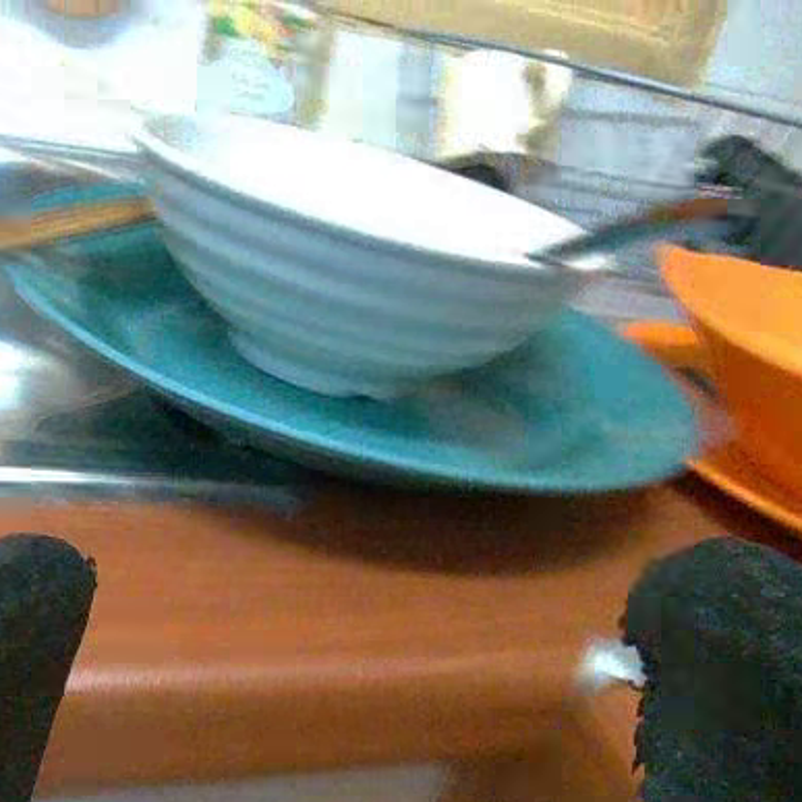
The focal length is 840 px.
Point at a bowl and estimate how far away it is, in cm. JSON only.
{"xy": [363, 270], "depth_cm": 22.0}
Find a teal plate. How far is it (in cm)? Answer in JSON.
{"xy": [575, 415], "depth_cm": 28.6}
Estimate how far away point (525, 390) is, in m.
0.31
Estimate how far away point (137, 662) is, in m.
0.18
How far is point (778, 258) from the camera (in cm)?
52.2
